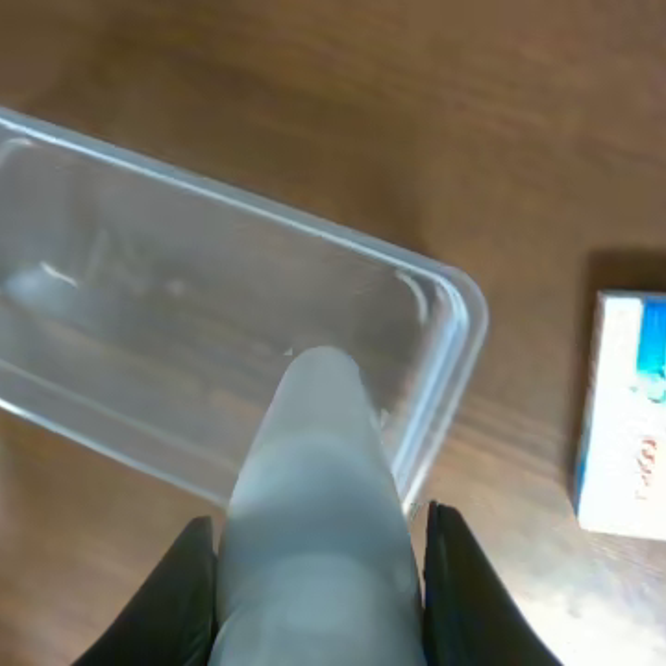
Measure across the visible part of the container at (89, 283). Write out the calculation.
True size ≈ 18.7 cm
Edges: (74, 436), (171, 167)
Size in the image = √((171 - 74)² + (436 - 167)²) = 286 px
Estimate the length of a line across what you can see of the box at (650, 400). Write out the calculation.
True size ≈ 12.5 cm
Edges: (634, 534), (664, 294)
Size in the image = √((664 - 634)² + (534 - 294)²) = 242 px
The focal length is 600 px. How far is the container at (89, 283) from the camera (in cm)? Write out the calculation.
Distance = focal length · true size / size in the image = 600 · 18.7 / 286 = 39.2 cm
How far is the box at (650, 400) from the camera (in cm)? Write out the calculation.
Distance = focal length · true size / size in the image = 600 · 12.5 / 242 = 31.0 cm
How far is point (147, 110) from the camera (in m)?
0.350
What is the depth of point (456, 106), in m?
0.314
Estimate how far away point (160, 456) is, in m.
0.387
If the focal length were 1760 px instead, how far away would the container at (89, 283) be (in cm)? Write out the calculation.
Distance = focal length · true size / size in the image = 1760 · 18.7 / 286 = 115.1 cm
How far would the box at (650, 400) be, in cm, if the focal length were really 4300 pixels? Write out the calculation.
Distance = focal length · true size / size in the image = 4300 · 12.5 / 242 = 222.1 cm
